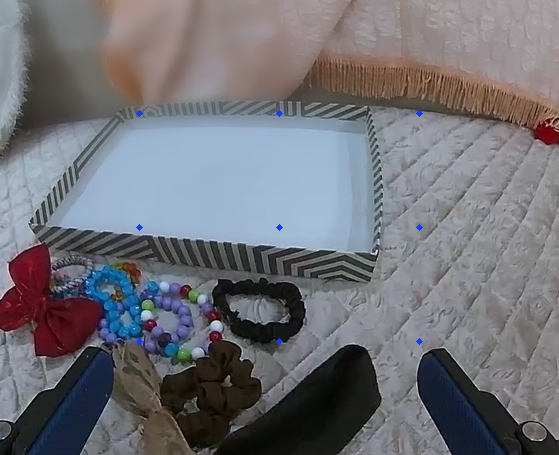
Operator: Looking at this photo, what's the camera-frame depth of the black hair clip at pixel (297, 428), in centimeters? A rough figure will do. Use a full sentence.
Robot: Measured from the camera, the black hair clip at pixel (297, 428) is 17 cm away.
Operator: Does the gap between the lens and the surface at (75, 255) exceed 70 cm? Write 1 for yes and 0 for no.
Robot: 0
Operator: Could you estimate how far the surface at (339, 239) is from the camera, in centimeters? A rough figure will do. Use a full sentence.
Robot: From the lens, the surface at (339, 239) is about 32 cm away.
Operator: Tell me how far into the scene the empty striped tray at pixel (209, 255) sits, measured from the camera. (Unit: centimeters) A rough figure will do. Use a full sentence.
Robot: In camera coordinates, the empty striped tray at pixel (209, 255) has a depth of 29 cm.
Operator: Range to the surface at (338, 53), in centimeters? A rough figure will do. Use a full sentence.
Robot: Judging by eye, the surface at (338, 53) is 43 cm from the camera.
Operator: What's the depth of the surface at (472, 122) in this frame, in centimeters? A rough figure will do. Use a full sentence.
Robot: The surface at (472, 122) is at a depth of 46 cm.
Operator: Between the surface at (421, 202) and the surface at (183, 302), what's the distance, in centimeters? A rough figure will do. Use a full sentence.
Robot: The distance separating the surface at (421, 202) and the surface at (183, 302) is roughly 24 cm.
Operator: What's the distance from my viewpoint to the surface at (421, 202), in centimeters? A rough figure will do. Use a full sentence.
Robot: Seen from the camera, the surface at (421, 202) lies at a depth of 35 cm.
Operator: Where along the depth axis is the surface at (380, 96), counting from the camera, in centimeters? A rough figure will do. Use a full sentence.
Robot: Measured from the camera, the surface at (380, 96) is 46 cm away.
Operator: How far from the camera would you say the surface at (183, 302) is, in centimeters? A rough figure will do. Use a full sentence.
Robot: The range from the camera to the surface at (183, 302) is 28 cm.
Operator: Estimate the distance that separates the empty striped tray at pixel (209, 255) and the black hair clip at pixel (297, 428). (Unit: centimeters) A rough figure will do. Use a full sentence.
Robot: A string stretched from the empty striped tray at pixel (209, 255) to the black hair clip at pixel (297, 428) would measure 16 cm.
